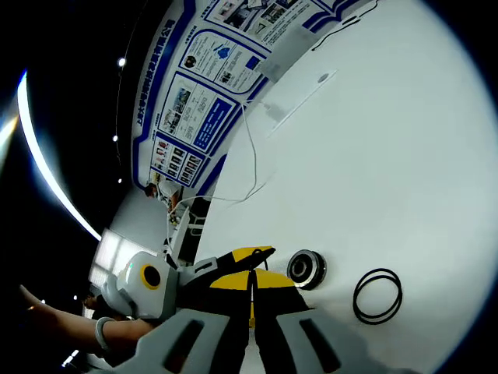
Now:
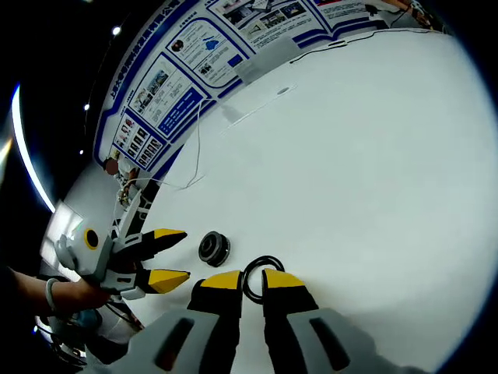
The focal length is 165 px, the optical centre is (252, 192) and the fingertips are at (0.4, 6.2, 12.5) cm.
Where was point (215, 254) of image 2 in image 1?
[313, 278]
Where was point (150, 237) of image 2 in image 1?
[228, 261]
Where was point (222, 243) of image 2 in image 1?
[319, 263]
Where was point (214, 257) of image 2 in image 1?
[312, 281]
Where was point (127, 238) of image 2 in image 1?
[195, 265]
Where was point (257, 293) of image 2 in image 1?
[371, 314]
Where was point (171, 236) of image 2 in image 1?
[256, 255]
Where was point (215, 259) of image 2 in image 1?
[312, 283]
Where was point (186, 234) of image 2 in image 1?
[274, 250]
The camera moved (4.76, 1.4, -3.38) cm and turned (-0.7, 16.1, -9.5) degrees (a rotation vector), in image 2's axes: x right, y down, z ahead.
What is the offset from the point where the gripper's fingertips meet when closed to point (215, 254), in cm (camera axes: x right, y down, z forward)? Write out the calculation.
Match in image 1: (313, 278)
Lens distortion: too large to triangulate
Estimated depth ≈ 17.9 cm
Right of the camera ≈ -4.3 cm
Down from the camera ≈ 7.2 cm
Offset = (right, down, depth) - fingertips = (-4.3, 7.2, 17.9) - (0.4, 6.2, 12.5) = (-4.7, 1.0, 5.4) cm
If I closed now, would that point be between the fingertips? no
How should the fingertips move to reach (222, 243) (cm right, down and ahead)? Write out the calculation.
Match in image 1: (319, 263)
Lens distortion: too large to triangulate
Estimated depth ≈ 18.7 cm
Right of the camera ≈ -3.6 cm
Down from the camera ≈ 6.0 cm
Offset = (right, down, depth) - fingertips = (-3.6, 6.0, 18.7) - (0.4, 6.2, 12.5) = (-4.0, -0.2, 6.2) cm
If I closed now, would that point be between the fingertips? no
